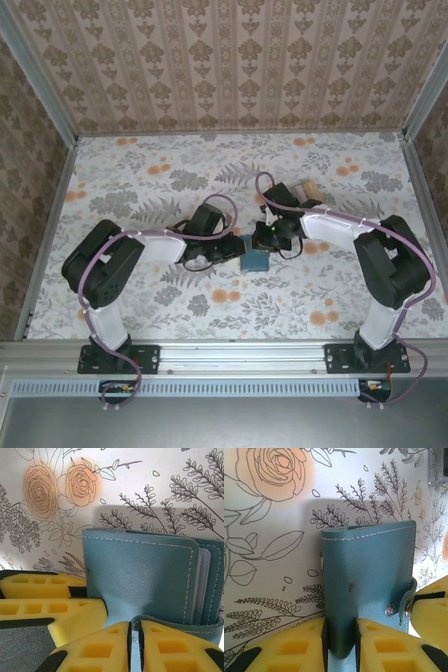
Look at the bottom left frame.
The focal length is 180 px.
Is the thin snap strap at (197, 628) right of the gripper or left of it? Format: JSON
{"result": "right"}

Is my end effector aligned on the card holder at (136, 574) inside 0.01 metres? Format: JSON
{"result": false}

